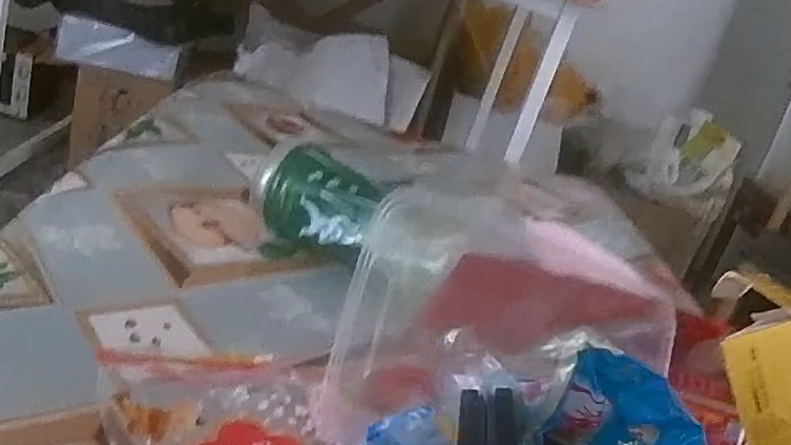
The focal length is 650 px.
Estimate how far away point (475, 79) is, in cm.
193.8
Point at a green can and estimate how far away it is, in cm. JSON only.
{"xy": [312, 201], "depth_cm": 42.3}
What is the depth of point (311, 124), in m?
0.746
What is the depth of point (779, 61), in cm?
198.5
